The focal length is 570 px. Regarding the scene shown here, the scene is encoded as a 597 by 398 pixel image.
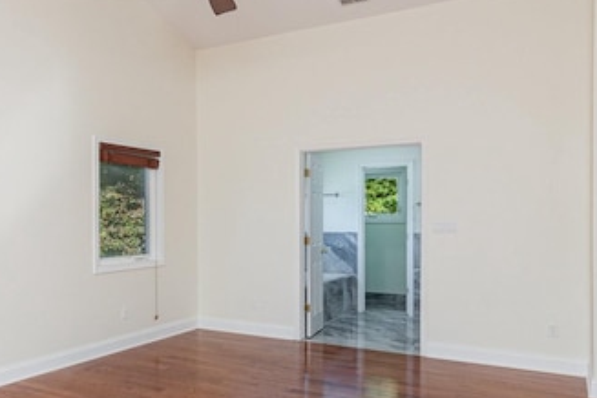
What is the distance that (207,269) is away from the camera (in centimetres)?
648

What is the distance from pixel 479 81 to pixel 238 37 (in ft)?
8.35

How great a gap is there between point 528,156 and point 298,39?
8.30ft

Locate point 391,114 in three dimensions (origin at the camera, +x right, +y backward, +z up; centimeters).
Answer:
(86, -568, 80)

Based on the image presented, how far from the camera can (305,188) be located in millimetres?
6168

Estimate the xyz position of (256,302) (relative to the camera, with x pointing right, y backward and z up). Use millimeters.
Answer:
(-484, -6231, -1152)

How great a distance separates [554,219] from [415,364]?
5.53ft

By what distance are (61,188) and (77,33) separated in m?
1.41

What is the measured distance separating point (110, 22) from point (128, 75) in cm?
52

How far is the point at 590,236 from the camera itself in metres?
4.66

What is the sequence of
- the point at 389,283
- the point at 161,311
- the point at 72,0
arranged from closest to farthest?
1. the point at 72,0
2. the point at 161,311
3. the point at 389,283

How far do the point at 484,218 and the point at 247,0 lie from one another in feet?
9.94

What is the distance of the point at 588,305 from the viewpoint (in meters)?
4.87

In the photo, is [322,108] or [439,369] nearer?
[439,369]

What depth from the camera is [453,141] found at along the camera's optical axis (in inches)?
214

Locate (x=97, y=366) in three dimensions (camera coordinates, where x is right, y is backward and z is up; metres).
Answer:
(-1.77, -4.73, -1.47)

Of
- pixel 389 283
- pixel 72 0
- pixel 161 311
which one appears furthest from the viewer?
pixel 389 283

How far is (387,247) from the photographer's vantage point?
9.22 m

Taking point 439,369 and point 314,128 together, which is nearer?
point 439,369

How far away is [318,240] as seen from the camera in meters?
6.46

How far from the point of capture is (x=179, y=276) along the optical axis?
621 centimetres

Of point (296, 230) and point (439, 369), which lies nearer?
point (439, 369)

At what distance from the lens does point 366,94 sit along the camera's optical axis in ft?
19.0
